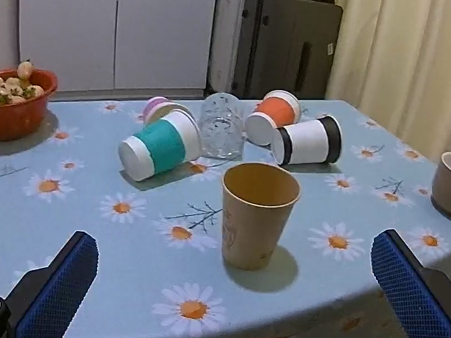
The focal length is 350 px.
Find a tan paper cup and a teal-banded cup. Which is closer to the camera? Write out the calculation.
Tan paper cup: pixel (259, 215), depth ≈ 27.6 cm
Teal-banded cup: pixel (160, 148), depth ≈ 40.8 cm
Compare the depths: 27.6 < 40.8
Closer to the camera: tan paper cup
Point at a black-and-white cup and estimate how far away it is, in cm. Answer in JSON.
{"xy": [308, 141], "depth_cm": 48.4}
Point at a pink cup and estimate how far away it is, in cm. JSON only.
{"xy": [160, 107], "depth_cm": 46.3}
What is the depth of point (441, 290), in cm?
7.4
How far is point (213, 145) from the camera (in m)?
0.494
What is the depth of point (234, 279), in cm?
30.1
